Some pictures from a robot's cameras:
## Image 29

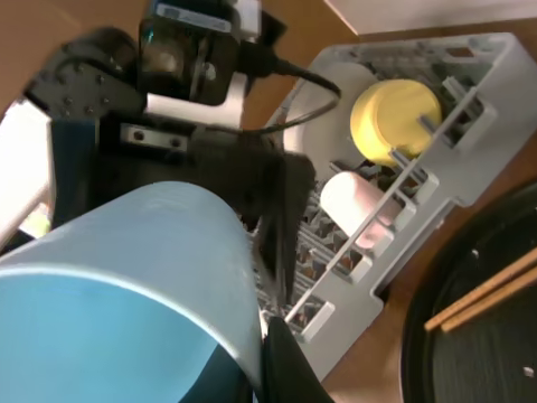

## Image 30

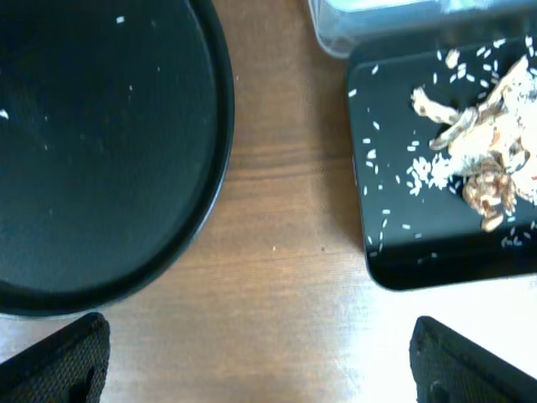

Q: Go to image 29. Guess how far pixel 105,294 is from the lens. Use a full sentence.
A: The camera is separated from pixel 105,294 by 11.3 cm.
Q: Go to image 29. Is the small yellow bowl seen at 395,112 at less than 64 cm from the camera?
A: yes
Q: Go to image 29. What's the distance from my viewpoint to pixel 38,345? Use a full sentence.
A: The z-distance from the camera to pixel 38,345 is 9.6 cm.
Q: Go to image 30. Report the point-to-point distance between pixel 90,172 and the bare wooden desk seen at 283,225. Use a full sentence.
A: The straight-line distance between pixel 90,172 and the bare wooden desk seen at 283,225 is 17.3 cm.
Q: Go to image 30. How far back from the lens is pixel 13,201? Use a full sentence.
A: The distance from the camera to pixel 13,201 is 31.5 cm.
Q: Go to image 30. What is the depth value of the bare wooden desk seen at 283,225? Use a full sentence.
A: The distance between the lens and the bare wooden desk seen at 283,225 is 31.6 cm.
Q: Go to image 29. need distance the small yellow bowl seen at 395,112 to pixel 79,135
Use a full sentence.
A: Between the small yellow bowl seen at 395,112 and pixel 79,135, the distance is 39.6 cm.
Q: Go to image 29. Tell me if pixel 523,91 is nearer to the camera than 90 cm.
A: yes
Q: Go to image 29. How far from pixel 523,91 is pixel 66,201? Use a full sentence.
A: Taking depth into account, pixel 66,201 and pixel 523,91 are 46.2 cm apart.
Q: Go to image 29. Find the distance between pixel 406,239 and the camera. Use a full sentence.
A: Relative to the camera, pixel 406,239 sits at a depth of 43.1 cm.
